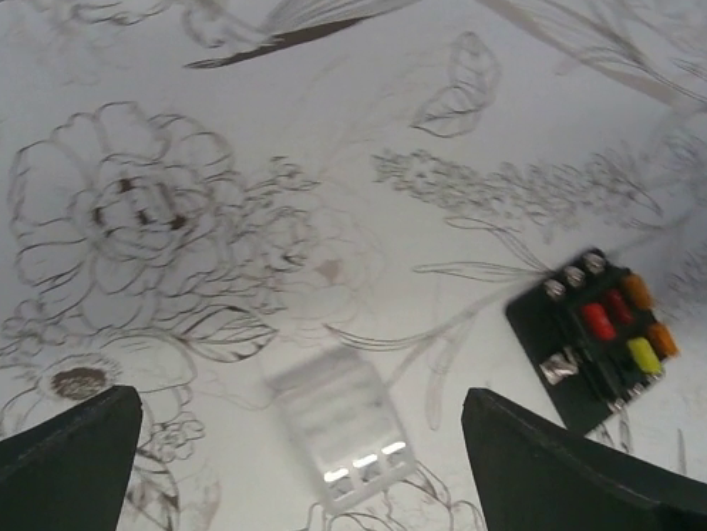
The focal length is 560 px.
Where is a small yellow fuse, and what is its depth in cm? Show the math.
Position in the image: (639, 346)
Endpoints: (634, 339), (654, 373)
Apparent size = √((654 - 634)² + (373 - 339)²) = 39 px
True size ≈ 2.1 cm
Distance from the camera = focal length · true size / apparent size = 560 · 2.1 / 39 = 30.2 cm
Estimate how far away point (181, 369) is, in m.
0.259
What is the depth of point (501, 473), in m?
0.121
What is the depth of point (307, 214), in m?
0.276
